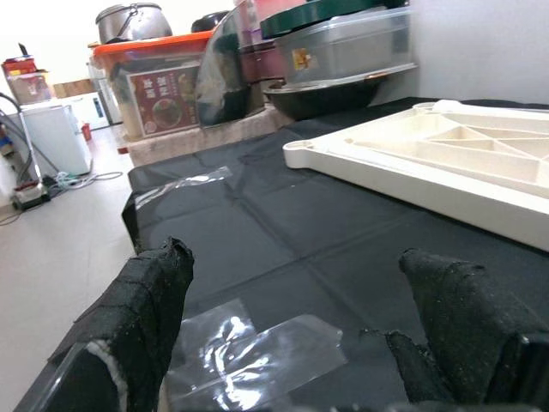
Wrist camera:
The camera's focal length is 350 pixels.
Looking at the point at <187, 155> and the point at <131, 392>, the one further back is the point at <187, 155>.
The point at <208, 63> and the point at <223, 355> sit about 1035 millimetres from each other.
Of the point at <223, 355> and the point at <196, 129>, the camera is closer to the point at <223, 355>.
